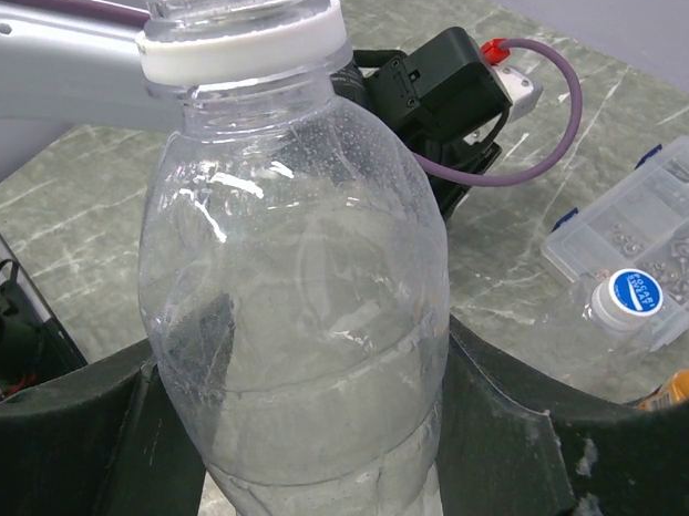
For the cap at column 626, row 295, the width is 36 mm.
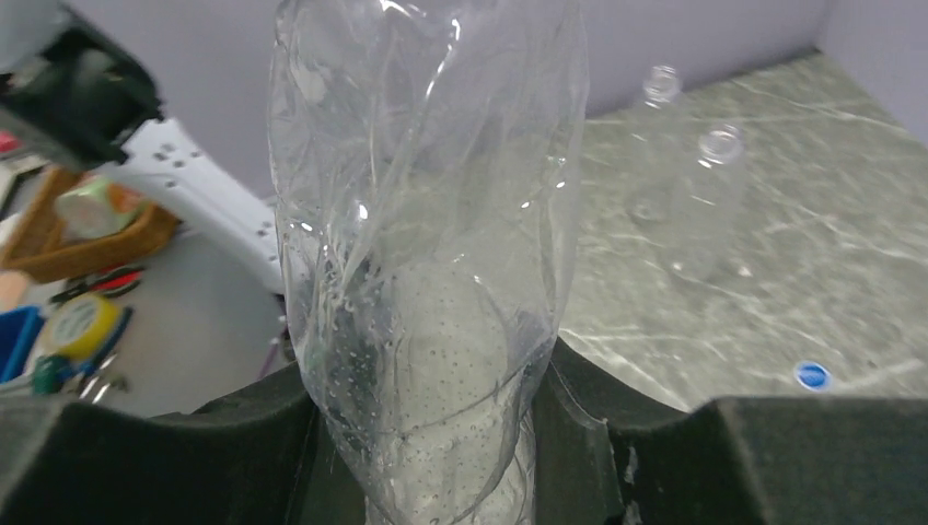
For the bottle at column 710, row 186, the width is 62 mm.
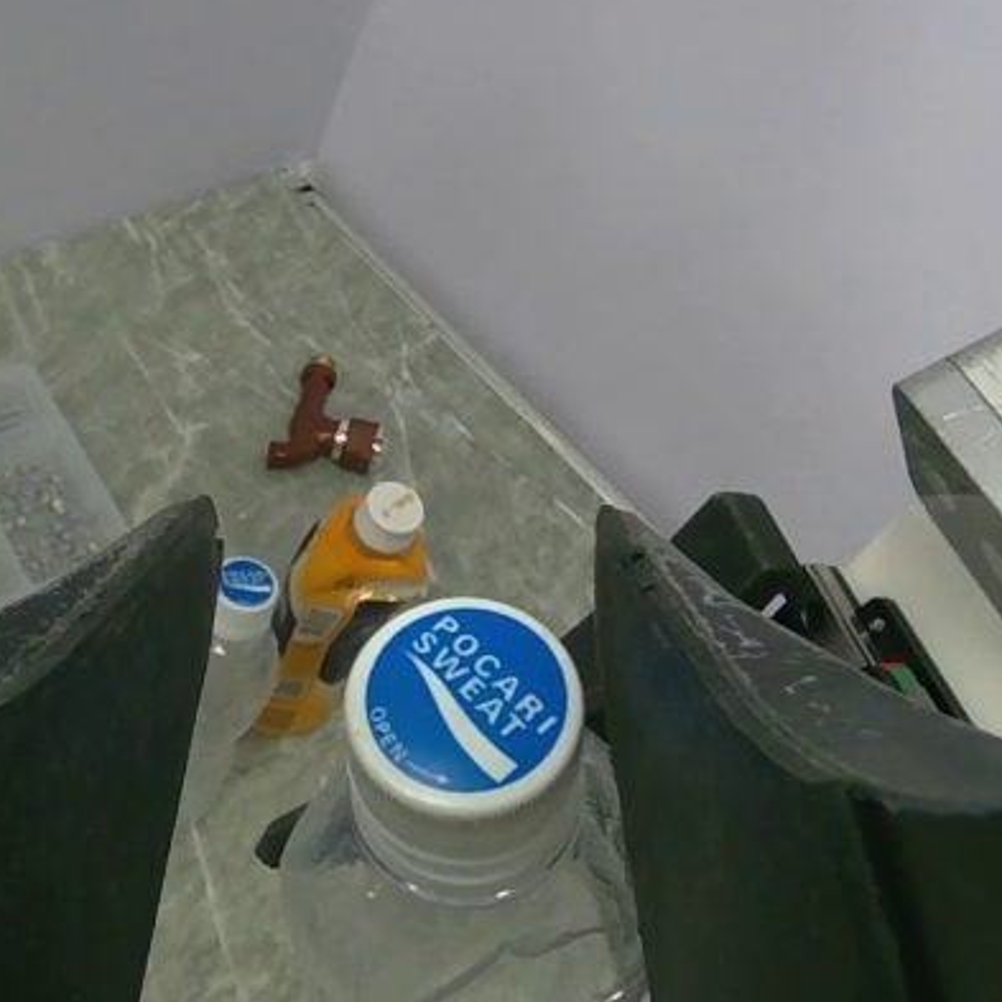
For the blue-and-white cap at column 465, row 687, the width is 28 mm.
